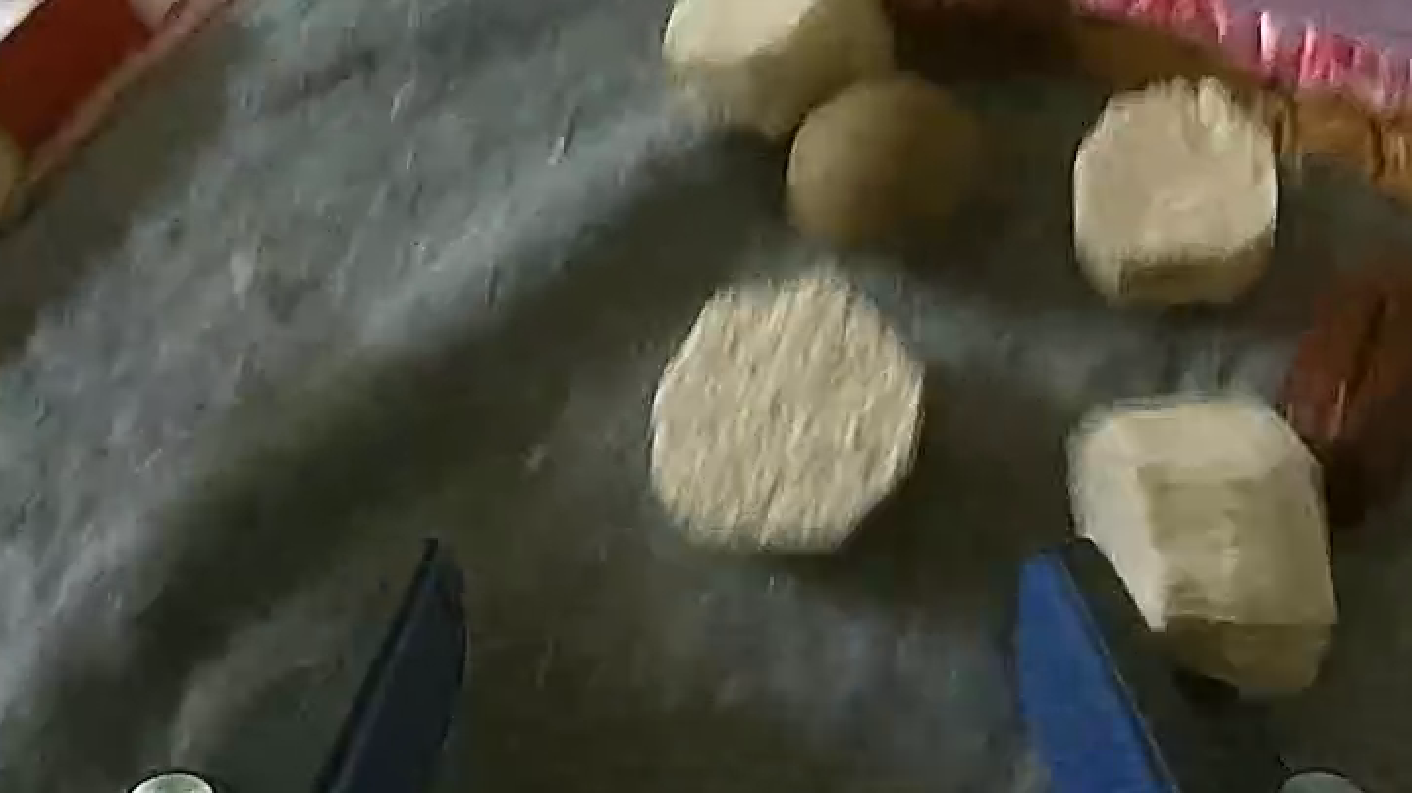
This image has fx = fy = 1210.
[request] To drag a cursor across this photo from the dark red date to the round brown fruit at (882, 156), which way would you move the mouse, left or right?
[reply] Left
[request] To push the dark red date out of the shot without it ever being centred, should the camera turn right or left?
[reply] Left
